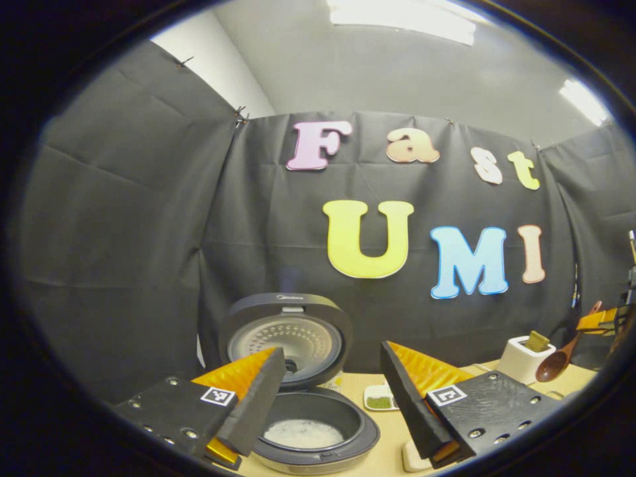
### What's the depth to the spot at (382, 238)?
The camera is 77.9 centimeters from the spot at (382, 238).

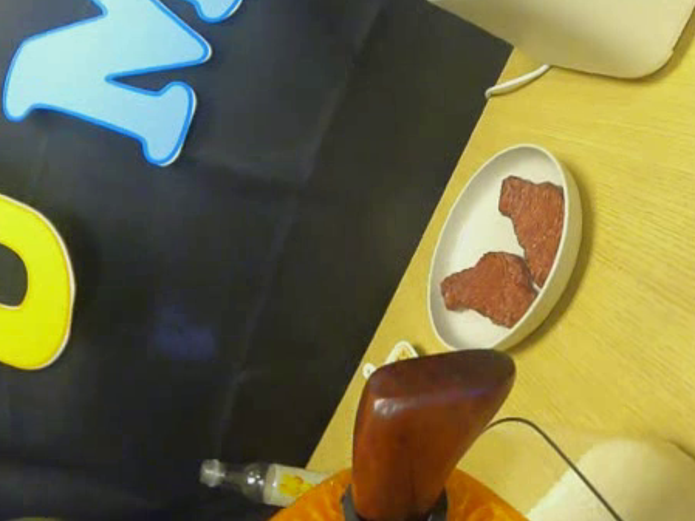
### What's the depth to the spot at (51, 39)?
The camera is 56.3 centimeters from the spot at (51, 39).

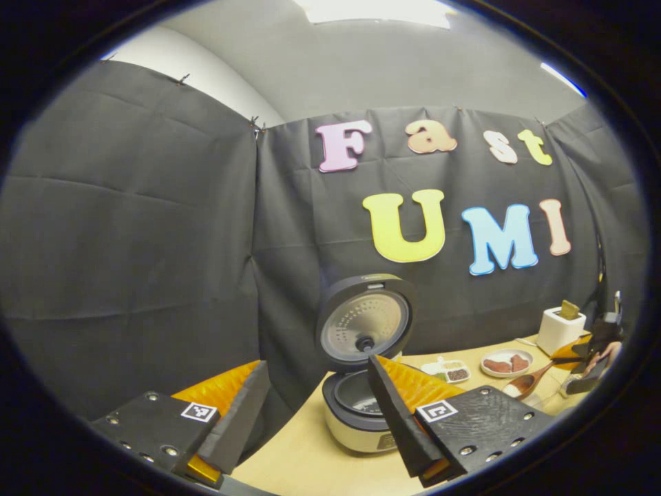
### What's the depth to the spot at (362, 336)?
The camera is 47.8 centimeters from the spot at (362, 336).

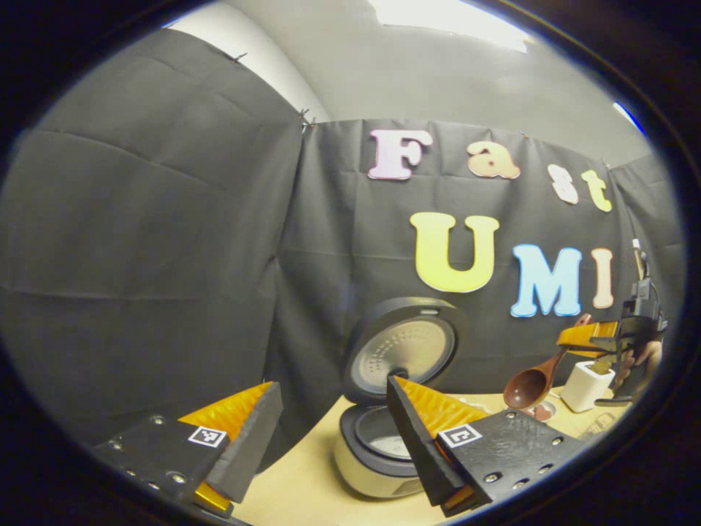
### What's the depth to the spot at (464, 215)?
The camera is 85.2 centimeters from the spot at (464, 215).

